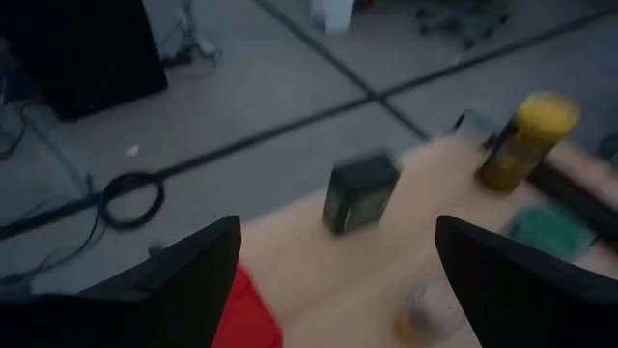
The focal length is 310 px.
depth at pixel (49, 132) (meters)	1.64
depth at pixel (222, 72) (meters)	2.13
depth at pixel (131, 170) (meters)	1.53
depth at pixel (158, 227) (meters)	1.34
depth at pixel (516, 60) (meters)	2.53
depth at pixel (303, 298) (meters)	0.27
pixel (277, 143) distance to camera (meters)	1.74
